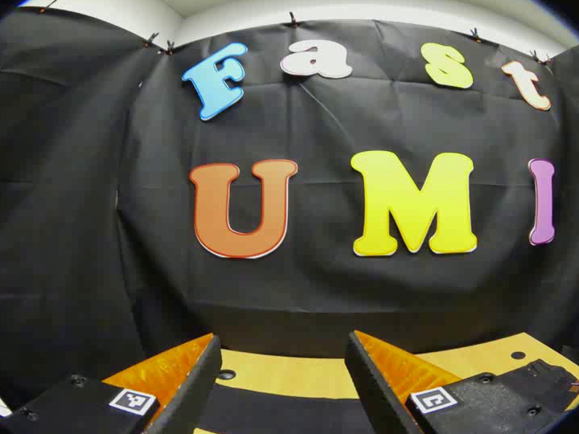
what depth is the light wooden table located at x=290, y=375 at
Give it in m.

It's 0.515 m away.

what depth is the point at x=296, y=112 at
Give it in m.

It's 0.695 m away.

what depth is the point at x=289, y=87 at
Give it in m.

It's 0.710 m away.

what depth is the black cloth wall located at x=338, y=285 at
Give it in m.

It's 0.623 m away.

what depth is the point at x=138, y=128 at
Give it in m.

It's 0.751 m away.

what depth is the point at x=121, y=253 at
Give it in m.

It's 0.683 m away.

